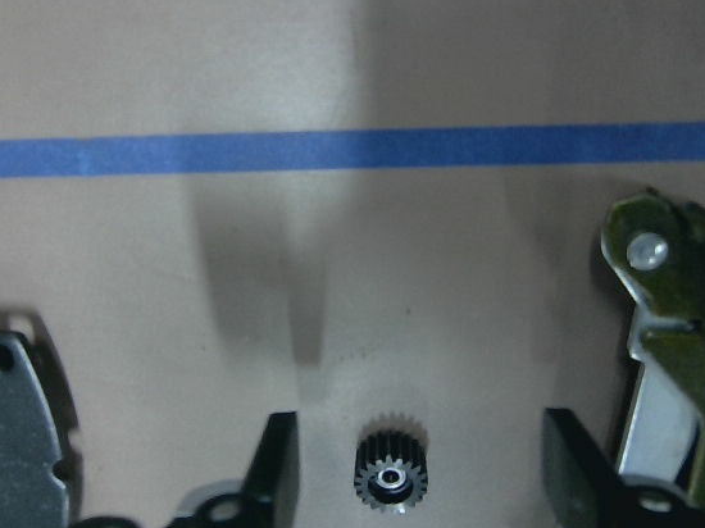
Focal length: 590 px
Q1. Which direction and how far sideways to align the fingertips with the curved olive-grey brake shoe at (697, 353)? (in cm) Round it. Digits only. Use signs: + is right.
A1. +7

